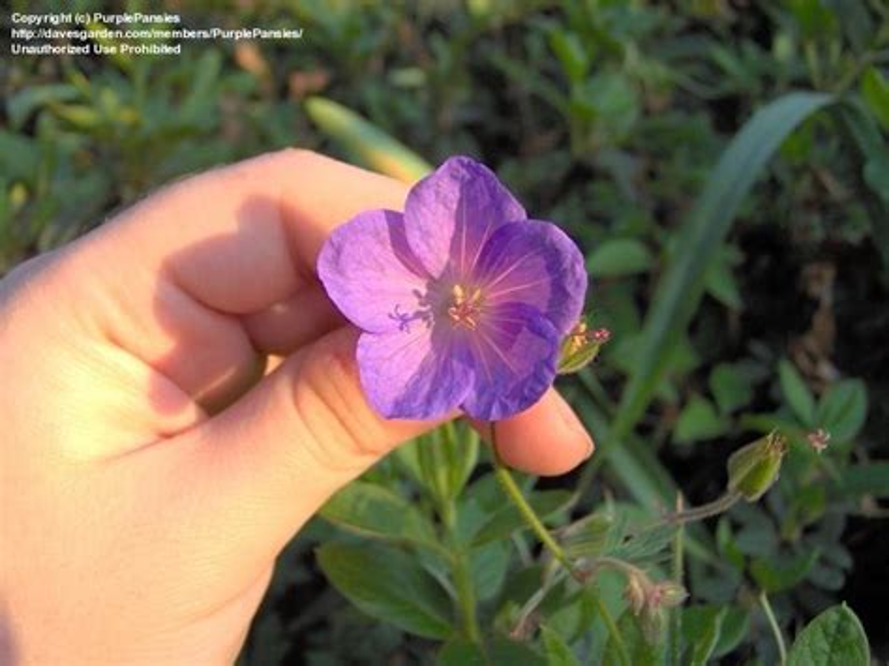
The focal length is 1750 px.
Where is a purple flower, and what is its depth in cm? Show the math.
Position in the image: (454, 297)
Edge pixels: (376, 211), (542, 393)
Apparent size = √((542 - 376)² + (393 - 211)²) = 246 px
Physical size ≈ 4.0 cm
Depth = focal length × physical size / apparent size = 1750 × 4.0 / 246 = 28.5 cm
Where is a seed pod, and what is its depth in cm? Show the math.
Position in the image: (756, 466)
Edge pixels: (738, 492), (781, 436)
Apparent size = √((781 - 738)² + (492 - 436)²) = 71 px
Physical size ≈ 1.1 cm
Depth = focal length × physical size / apparent size = 1750 × 1.1 / 71 = 27.1 cm
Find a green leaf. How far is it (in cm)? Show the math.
Position in the image: (702, 250)
Edge pixels: (597, 456), (792, 92)
Apparent size = √((792 - 597)² + (456 - 92)²) = 413 px
Physical size ≈ 8.2 cm
Depth = focal length × physical size / apparent size = 1750 × 8.2 / 413 = 34.7 cm
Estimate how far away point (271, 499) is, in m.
0.284
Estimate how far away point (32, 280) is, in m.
0.298
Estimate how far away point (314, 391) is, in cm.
28.2
